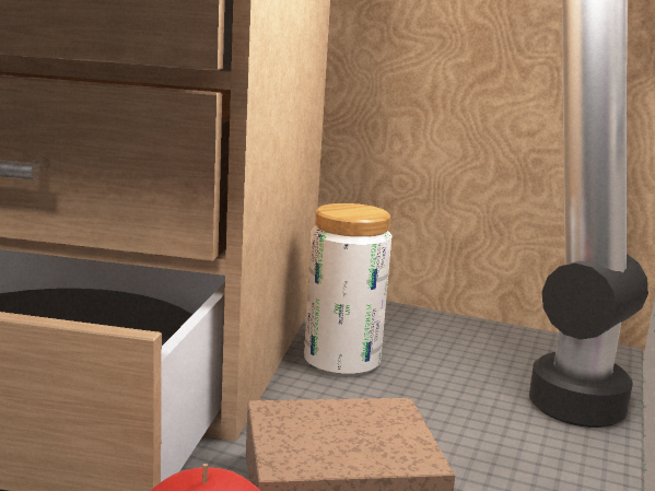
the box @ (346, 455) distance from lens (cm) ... 48.7
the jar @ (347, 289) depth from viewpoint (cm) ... 67.0
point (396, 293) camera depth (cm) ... 103.4
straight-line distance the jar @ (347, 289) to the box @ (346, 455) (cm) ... 20.6
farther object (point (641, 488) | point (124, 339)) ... point (641, 488)
